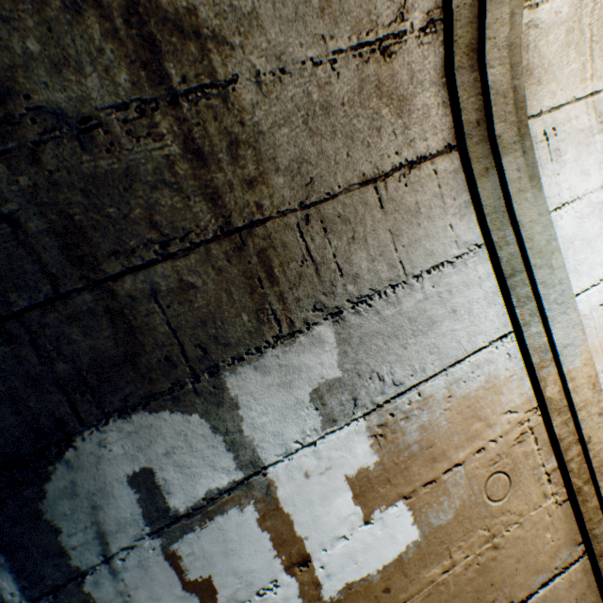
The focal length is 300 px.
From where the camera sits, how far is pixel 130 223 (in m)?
0.75

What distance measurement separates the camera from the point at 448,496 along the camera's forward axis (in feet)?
3.43

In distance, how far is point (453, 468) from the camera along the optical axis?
1.04 m

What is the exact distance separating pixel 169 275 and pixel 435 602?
4.62 feet

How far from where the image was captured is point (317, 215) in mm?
884

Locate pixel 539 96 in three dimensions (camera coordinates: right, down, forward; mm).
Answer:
(815, -702, 1033)

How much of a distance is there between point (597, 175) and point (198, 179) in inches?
57.0

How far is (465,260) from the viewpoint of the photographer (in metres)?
1.02

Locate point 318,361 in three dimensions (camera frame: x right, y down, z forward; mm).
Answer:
(53, 182, 916)

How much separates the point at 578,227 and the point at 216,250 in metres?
1.32

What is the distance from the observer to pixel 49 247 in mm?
709

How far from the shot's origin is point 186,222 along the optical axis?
0.79 metres

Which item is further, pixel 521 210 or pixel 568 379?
pixel 568 379

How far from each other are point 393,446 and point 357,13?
4.06ft

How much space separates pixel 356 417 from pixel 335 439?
0.30 ft

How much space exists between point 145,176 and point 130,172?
0.03 metres

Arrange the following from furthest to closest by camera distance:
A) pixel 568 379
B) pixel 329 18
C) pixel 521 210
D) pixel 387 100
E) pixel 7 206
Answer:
pixel 568 379, pixel 521 210, pixel 387 100, pixel 329 18, pixel 7 206

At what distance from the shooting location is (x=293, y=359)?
0.90 metres

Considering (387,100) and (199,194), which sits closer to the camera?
(199,194)

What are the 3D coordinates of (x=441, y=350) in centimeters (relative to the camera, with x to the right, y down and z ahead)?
(47, 17, 101)

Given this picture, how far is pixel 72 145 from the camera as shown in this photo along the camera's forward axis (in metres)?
0.67

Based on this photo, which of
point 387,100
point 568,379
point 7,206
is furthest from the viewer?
point 568,379
